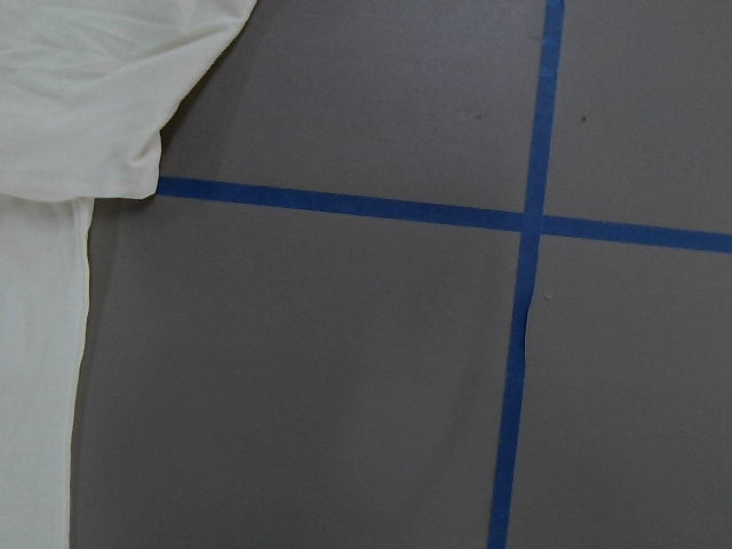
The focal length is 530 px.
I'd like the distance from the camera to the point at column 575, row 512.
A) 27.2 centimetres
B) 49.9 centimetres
A) 27.2 centimetres

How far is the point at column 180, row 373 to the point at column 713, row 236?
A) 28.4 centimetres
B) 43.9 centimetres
A) 28.4 centimetres

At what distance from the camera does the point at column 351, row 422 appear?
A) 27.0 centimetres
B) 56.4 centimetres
A) 27.0 centimetres

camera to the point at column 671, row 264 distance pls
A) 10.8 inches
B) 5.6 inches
A) 10.8 inches

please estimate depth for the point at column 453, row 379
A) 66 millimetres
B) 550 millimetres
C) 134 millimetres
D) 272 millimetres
D) 272 millimetres

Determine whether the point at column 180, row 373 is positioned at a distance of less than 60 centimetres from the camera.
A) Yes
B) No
A) Yes

